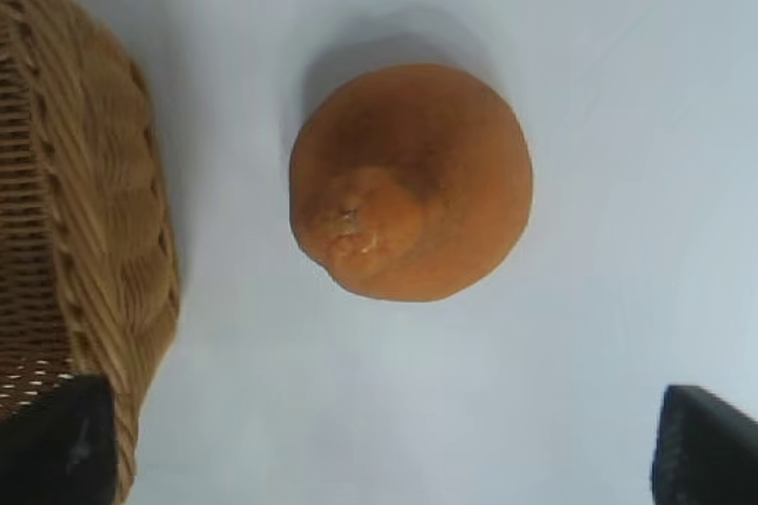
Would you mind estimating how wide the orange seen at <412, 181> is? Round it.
Maybe 8 cm.

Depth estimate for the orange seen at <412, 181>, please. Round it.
The orange seen at <412, 181> sits about 22 cm away.

